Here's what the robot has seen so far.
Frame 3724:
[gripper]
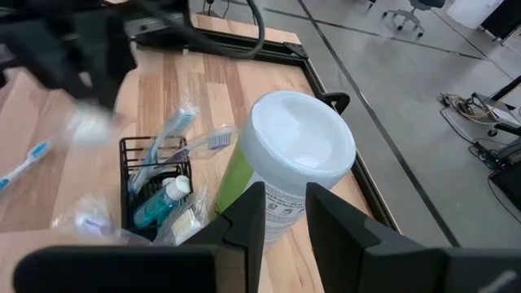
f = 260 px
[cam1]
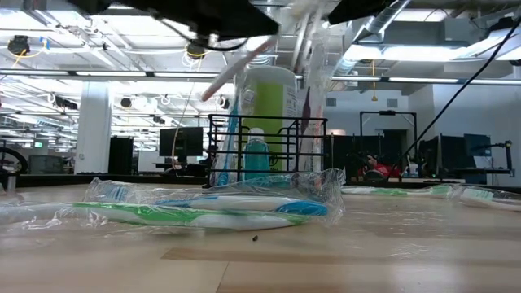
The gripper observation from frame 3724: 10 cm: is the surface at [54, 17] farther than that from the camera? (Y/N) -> Y
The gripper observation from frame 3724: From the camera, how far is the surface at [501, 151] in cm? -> 257
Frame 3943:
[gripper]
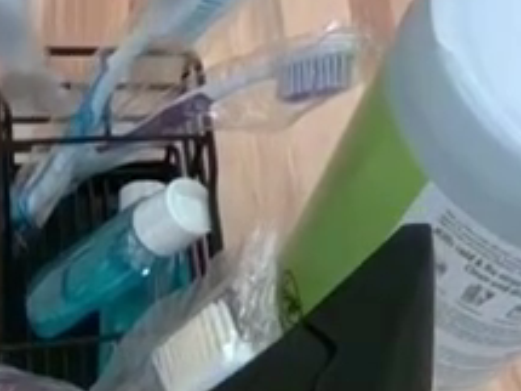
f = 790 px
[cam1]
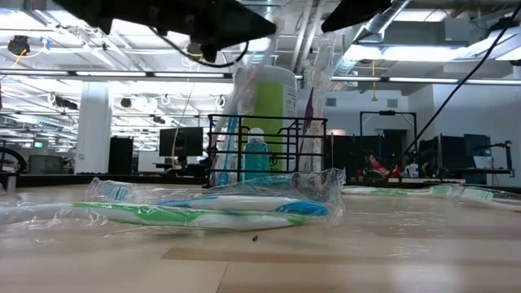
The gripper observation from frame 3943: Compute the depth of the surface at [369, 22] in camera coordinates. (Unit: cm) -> 49
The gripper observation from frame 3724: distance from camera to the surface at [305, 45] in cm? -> 285
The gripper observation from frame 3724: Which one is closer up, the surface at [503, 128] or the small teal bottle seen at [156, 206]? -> small teal bottle seen at [156, 206]
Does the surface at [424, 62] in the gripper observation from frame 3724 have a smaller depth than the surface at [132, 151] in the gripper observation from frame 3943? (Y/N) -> N
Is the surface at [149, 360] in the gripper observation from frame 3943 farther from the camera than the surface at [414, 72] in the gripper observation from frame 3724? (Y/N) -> N
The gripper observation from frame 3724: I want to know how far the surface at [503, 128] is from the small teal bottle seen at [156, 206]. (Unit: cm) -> 382
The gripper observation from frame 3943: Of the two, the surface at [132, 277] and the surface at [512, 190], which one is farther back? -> surface at [132, 277]
